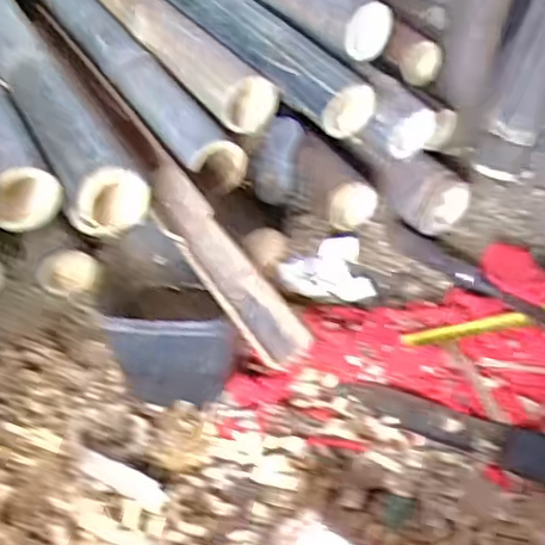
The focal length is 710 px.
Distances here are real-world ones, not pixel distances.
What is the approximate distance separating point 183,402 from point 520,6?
57.1cm

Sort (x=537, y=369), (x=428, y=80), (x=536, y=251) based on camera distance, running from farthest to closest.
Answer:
(x=428, y=80)
(x=536, y=251)
(x=537, y=369)

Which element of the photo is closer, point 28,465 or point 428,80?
point 28,465

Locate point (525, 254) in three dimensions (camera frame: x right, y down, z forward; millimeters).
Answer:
(252, -18, 698)

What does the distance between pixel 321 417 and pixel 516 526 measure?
0.169 meters

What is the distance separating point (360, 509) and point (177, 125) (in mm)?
367

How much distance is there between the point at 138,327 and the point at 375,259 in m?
0.299

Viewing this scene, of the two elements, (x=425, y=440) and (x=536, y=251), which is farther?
(x=536, y=251)

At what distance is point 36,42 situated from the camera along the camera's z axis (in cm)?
67.5

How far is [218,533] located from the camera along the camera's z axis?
538 mm

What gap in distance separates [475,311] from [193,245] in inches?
10.74

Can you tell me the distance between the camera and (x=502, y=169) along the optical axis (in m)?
0.806

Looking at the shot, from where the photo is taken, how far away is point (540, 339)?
2.076 feet

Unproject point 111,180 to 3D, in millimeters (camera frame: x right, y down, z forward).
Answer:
(-124, -71, 551)

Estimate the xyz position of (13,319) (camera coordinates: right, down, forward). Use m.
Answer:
(-0.249, 0.044, 0.702)

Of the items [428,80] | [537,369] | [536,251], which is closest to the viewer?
[537,369]

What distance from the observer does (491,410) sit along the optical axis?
1.964 feet

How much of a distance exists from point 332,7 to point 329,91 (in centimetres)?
11.1

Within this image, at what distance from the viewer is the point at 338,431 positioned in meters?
0.596

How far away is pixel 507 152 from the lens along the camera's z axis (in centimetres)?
82.7

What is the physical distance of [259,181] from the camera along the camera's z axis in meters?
0.737

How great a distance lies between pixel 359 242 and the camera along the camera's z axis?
29.34 inches

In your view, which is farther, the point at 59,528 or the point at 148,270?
the point at 148,270
